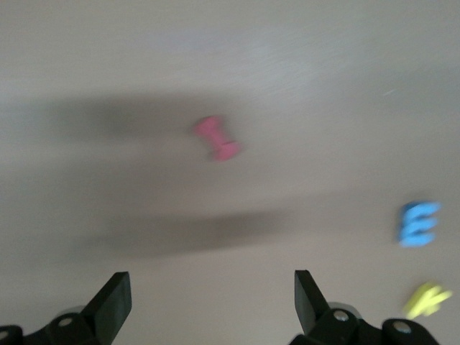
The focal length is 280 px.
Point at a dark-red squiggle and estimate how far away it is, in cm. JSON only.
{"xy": [216, 137], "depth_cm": 20.4}
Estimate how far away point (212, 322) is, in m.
0.248
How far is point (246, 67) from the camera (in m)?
0.193
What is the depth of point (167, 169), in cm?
20.8
